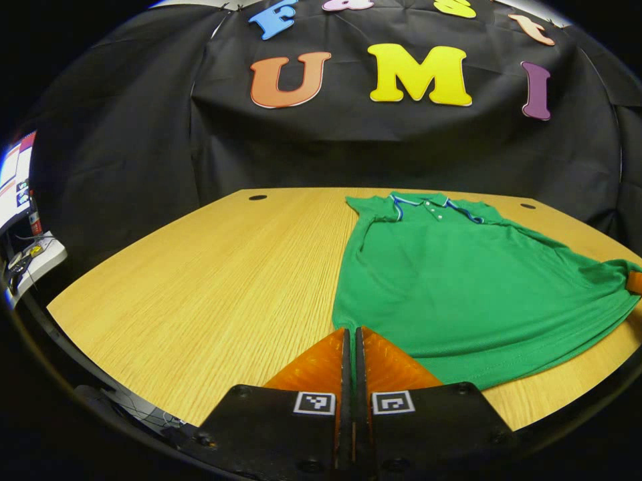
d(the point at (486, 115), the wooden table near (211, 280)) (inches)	34.5
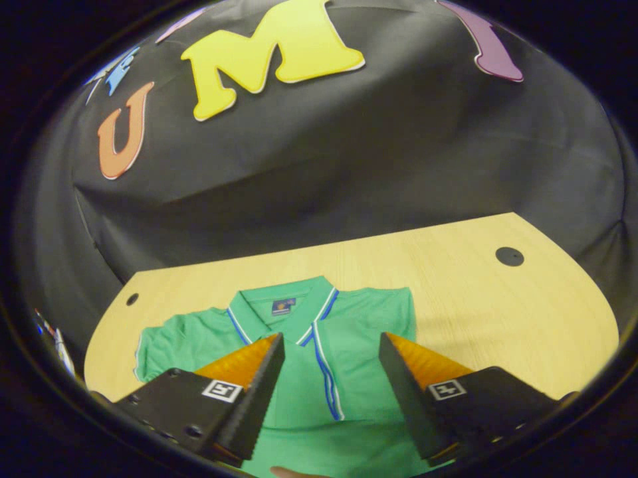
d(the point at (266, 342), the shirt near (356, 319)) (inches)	5.7
